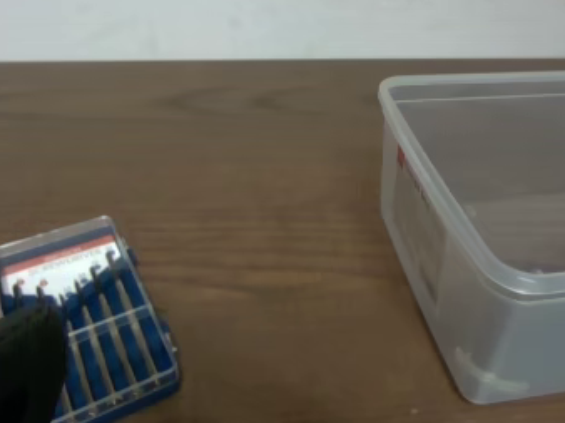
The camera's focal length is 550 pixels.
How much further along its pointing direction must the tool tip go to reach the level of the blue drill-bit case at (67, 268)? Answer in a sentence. The forward distance from the fingertips along the tool axis to the blue drill-bit case at (67, 268) is 184 mm.
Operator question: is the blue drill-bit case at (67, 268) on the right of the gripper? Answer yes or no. no
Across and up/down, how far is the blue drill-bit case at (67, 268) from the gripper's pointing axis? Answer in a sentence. The alignment correction needed for the blue drill-bit case at (67, 268) in the end effector's frame is 157 mm left and 134 mm down.
